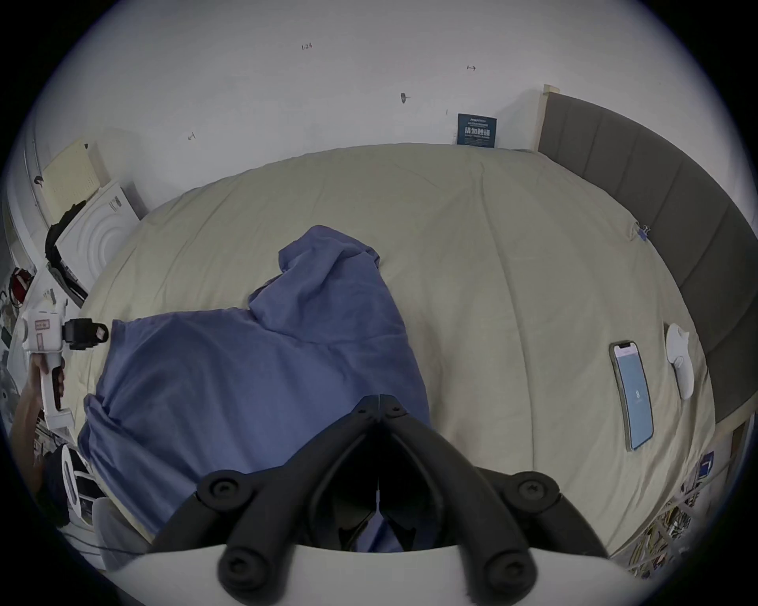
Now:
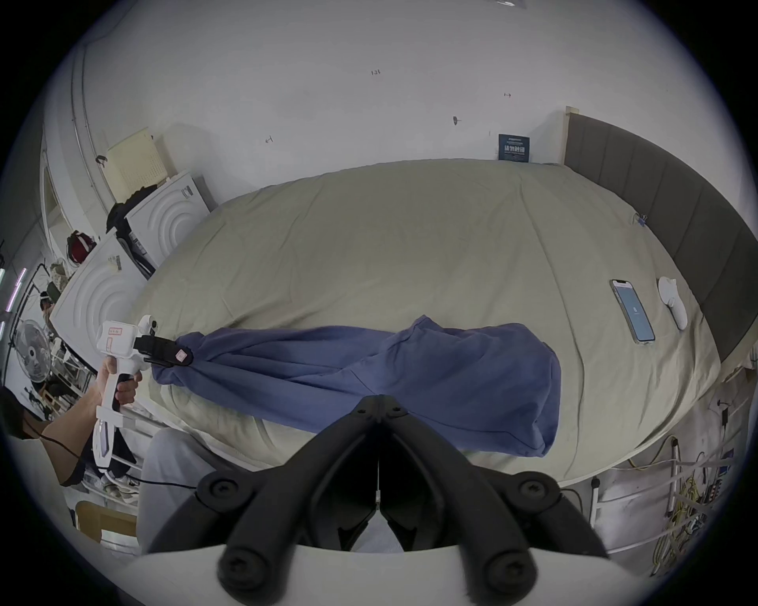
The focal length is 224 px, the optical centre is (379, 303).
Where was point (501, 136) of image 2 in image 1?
[461, 116]
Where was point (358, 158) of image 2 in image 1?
[286, 150]
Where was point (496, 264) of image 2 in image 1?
[417, 339]
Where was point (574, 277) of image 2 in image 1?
[557, 352]
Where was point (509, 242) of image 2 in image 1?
[451, 284]
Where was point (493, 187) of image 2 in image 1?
[441, 182]
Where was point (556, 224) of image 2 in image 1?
[533, 243]
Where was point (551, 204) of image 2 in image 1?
[525, 206]
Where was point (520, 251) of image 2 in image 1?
[467, 306]
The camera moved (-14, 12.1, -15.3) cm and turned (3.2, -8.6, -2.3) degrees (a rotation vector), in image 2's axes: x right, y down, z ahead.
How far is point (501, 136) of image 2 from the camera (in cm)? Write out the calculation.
In image 1: (461, 116)
Lens distortion: too large to triangulate
Depth: about 79.4 cm
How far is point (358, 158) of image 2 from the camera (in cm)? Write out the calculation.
In image 1: (286, 150)
Lens distortion: too large to triangulate
Depth: about 99.9 cm
